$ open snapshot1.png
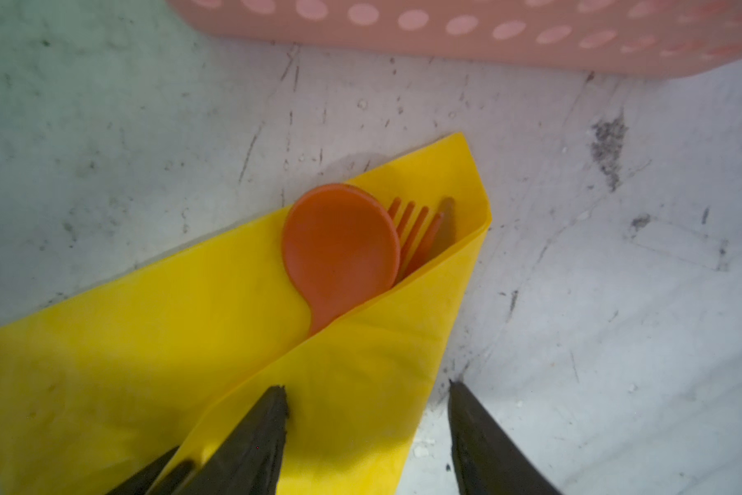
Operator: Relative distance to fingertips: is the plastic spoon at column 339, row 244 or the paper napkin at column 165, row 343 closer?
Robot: the plastic spoon
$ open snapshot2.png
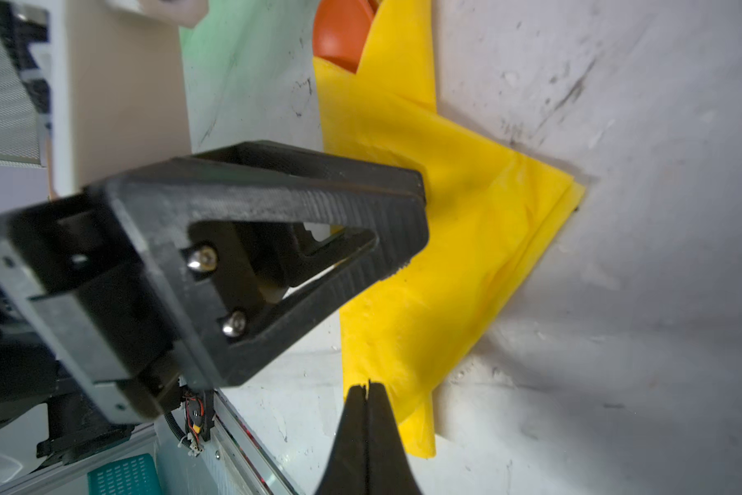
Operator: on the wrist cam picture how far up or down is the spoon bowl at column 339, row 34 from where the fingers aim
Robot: 10.8 cm up
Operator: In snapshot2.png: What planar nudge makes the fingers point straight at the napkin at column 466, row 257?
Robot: 4.0 cm right, 3.5 cm up
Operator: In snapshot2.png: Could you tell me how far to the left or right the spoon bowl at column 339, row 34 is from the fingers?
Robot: 0.9 cm left
